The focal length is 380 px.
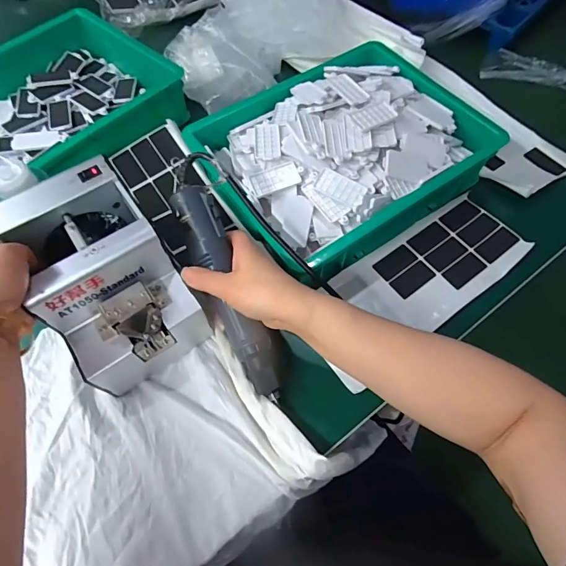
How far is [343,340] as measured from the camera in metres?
0.337

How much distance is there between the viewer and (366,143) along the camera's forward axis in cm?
44.8

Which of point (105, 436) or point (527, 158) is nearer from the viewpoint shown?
point (105, 436)

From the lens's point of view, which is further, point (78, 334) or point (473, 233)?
point (473, 233)

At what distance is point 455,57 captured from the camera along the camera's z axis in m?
1.709

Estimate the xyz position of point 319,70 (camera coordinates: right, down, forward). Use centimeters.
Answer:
(5.1, -29.6, 52.5)

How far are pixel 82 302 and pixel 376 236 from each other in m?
0.346

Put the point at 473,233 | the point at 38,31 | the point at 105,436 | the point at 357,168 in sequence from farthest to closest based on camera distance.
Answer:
1. the point at 38,31
2. the point at 473,233
3. the point at 357,168
4. the point at 105,436

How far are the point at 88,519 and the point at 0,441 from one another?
0.148 m

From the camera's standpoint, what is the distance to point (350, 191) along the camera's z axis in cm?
44.5

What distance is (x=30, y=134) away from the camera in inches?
21.59

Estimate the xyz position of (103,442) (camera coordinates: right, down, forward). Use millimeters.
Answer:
(-185, 164, 387)

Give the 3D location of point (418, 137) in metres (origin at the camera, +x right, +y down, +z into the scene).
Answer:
(0.168, -0.180, 0.468)

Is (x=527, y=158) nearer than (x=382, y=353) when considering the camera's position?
No

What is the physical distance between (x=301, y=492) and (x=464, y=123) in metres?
0.491

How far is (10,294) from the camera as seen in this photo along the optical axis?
287 millimetres

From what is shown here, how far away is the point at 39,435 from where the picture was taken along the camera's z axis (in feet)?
1.281

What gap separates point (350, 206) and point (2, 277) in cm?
34.1

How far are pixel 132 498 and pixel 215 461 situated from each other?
85 mm

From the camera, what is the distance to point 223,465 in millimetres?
380

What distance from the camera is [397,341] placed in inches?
12.57

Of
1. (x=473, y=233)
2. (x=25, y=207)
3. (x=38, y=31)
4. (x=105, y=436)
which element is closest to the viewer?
(x=25, y=207)

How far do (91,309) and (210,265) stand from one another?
0.121 metres
